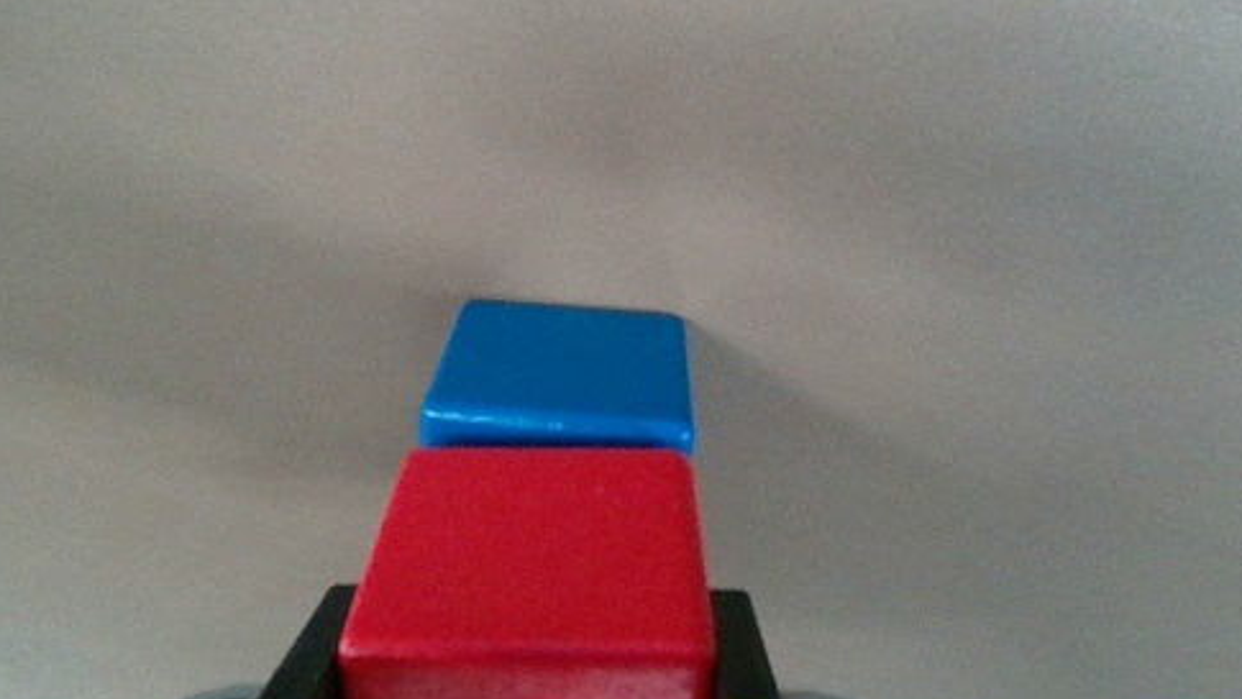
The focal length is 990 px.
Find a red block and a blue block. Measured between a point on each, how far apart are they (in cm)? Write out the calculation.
Red block: at (528, 638), depth ≈ 13.6 cm
Blue block: at (533, 375), depth ≈ 19.4 cm
Gap in the image plane ≈ 3.1 cm
Depth gap = 19.4 − 13.6 = 5.8 cm
Distance = √(gap in the image plane² + depth gap²) = √(3.1² + 5.8²) = 6.6 cm
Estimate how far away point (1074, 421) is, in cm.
22.9
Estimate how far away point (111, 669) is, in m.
0.27
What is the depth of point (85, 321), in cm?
22.6
